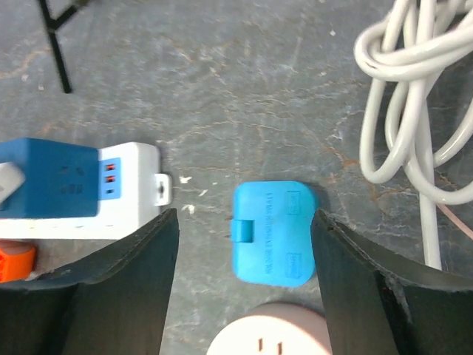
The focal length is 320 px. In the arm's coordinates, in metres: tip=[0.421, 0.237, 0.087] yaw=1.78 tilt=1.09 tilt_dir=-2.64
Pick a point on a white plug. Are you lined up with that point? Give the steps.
White plug: pixel (283, 329)
Where the gripper would land, going straight down: (287, 215)
Error right in the image ≈ 0.000 m
Error up in the image ≈ -0.064 m
Image right, in the arm's axes = (cos(yaw), sin(yaw)) = (cos(1.78), sin(1.78)) = (-0.208, 0.978)
Image up, in the arm's axes = (-sin(yaw), cos(yaw)) = (-0.978, -0.208)
Move = error right * image right + error up * image up = 0.000 * (-0.208, 0.978) + (-0.064) * (-0.978, -0.208) = (0.063, 0.013) m
New position = tip + move = (0.421, 0.237) + (0.063, 0.013) = (0.484, 0.250) m
Length of the move = sqrt(0.063^2 + 0.013^2) = 0.064 m
Lined up (within 0.02 m)? 0.064 >= 0.02, so no
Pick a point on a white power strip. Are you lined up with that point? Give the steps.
White power strip: pixel (126, 211)
Where the gripper would land, going straight down: (287, 215)
Error right in the image ≈ -0.133 m
Error up in the image ≈ 0.004 m
Image right, in the arm's axes = (cos(yaw), sin(yaw)) = (cos(1.78), sin(1.78)) = (-0.208, 0.978)
Image up, in the arm's axes = (-sin(yaw), cos(yaw)) = (-0.978, -0.208)
Move = error right * image right + error up * image up = -0.133 * (-0.208, 0.978) + 0.004 * (-0.978, -0.208) = (0.024, -0.131) m
New position = tip + move = (0.421, 0.237) + (0.024, -0.131) = (0.445, 0.106) m
Length of the move = sqrt(0.024^2 + (-0.131)^2) = 0.133 m
Lined up (within 0.02 m)? 0.133 >= 0.02, so no
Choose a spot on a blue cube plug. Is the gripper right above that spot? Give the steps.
Blue cube plug: pixel (57, 194)
Where the gripper would land, going straight down: (287, 215)
Error right in the image ≈ -0.168 m
Error up in the image ≈ 0.016 m
Image right, in the arm's axes = (cos(yaw), sin(yaw)) = (cos(1.78), sin(1.78)) = (-0.208, 0.978)
Image up, in the arm's axes = (-sin(yaw), cos(yaw)) = (-0.978, -0.208)
Move = error right * image right + error up * image up = -0.168 * (-0.208, 0.978) + 0.016 * (-0.978, -0.208) = (0.019, -0.168) m
New position = tip + move = (0.421, 0.237) + (0.019, -0.168) = (0.440, 0.069) m
Length of the move = sqrt(0.019^2 + (-0.168)^2) = 0.169 m
Lined up (within 0.02 m)? 0.169 >= 0.02, so no
